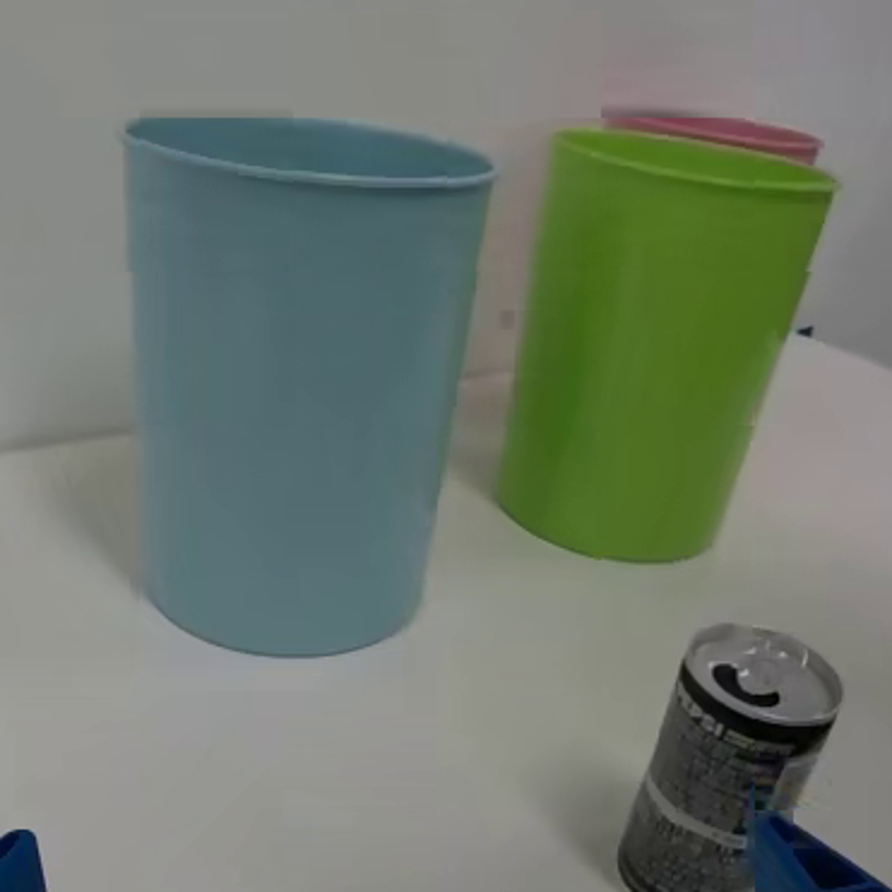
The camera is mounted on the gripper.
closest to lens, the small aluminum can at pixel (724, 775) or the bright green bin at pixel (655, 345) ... small aluminum can
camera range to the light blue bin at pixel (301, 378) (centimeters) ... 38.3
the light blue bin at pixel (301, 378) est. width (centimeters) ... 14.5
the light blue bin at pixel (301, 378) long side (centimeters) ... 26.7
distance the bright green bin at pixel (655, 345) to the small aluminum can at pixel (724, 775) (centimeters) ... 28.2
